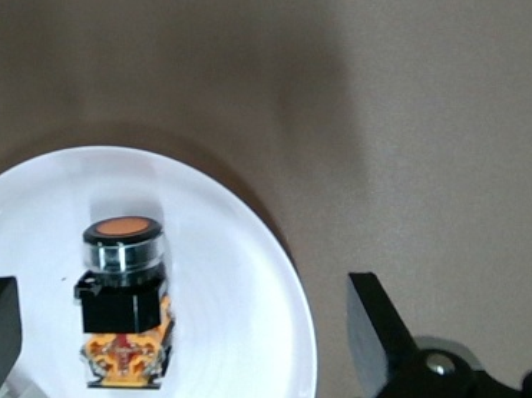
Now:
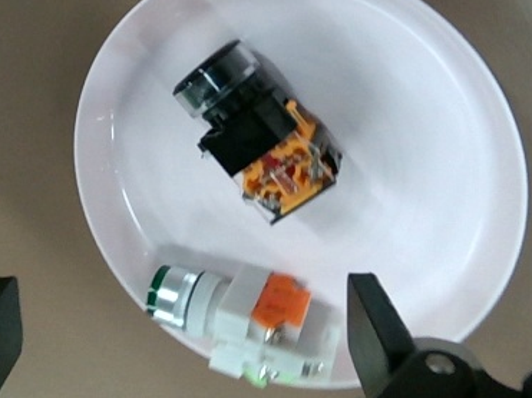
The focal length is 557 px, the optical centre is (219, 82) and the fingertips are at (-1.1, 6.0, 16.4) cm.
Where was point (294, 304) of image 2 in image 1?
out of view
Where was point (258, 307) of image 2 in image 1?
out of view
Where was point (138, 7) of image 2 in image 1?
[102, 146]
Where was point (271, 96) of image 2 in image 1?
[156, 290]
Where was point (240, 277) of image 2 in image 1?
[25, 397]
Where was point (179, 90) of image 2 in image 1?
[91, 243]
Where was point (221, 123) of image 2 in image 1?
[105, 287]
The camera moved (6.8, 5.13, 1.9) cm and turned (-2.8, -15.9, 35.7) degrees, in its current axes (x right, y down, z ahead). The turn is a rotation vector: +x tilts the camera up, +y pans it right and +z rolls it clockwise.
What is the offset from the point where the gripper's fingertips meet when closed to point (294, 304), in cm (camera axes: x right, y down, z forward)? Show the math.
In image 1: out of view, so can't triangulate
Depth by eye ≈ 23.4 cm
Right of the camera = (x - centre x) × depth / focal length = (294 - 219) × 23.4 / 557 = 3.2 cm
Down from the camera = (y - centre y) × depth / focal length = (304 - 82) × 23.4 / 557 = 9.3 cm
From the fingertips = (right, down, depth) - fingertips = (3.2, 9.3, 23.4) - (-1.1, 6.0, 16.4) = (4.3, 3.3, 7.0) cm
Between the fingers? no
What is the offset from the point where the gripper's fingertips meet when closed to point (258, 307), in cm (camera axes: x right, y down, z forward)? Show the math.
In image 1: out of view, so can't triangulate
Depth by eye ≈ 22.9 cm
Right of the camera = (x - centre x) × depth / focal length = (258 - 219) × 22.9 / 557 = 1.6 cm
Down from the camera = (y - centre y) × depth / focal length = (307 - 82) × 22.9 / 557 = 9.3 cm
From the fingertips = (right, down, depth) - fingertips = (1.6, 9.3, 22.9) - (-1.1, 6.0, 16.4) = (2.7, 3.3, 6.5) cm
Between the fingers? no
